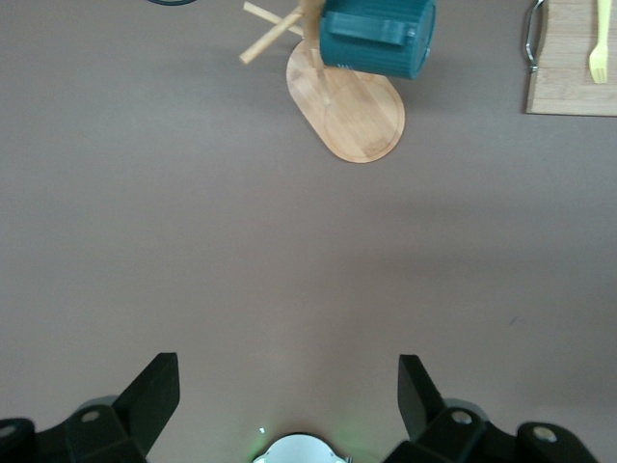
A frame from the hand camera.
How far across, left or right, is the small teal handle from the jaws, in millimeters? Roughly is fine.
right: 77 mm
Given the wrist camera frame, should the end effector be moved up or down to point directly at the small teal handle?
up
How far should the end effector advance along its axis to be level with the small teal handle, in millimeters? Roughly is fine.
187 mm
